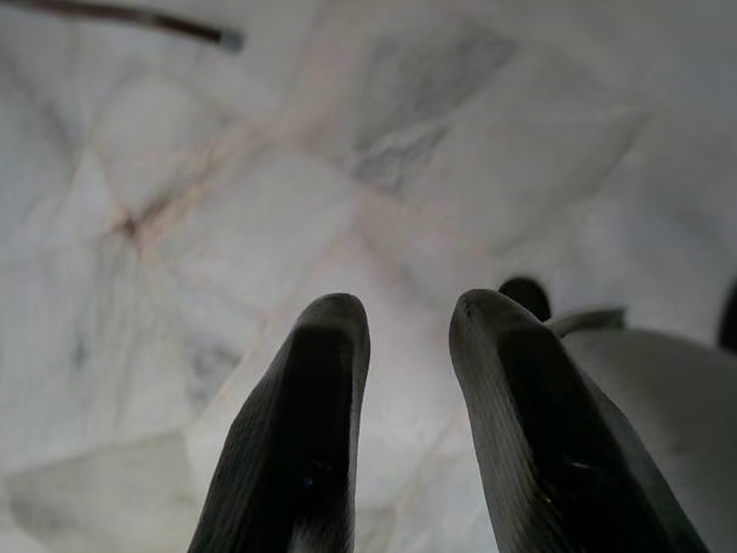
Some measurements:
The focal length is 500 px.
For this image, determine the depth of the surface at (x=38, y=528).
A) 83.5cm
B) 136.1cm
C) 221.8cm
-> A)
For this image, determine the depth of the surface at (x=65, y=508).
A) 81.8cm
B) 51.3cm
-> A)
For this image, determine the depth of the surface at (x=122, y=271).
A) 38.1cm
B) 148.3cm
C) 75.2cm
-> C)
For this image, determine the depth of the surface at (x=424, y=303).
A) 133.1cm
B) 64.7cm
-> B)
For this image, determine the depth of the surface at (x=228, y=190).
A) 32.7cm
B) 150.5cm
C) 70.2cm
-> C)
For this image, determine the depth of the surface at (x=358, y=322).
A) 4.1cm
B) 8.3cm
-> B)
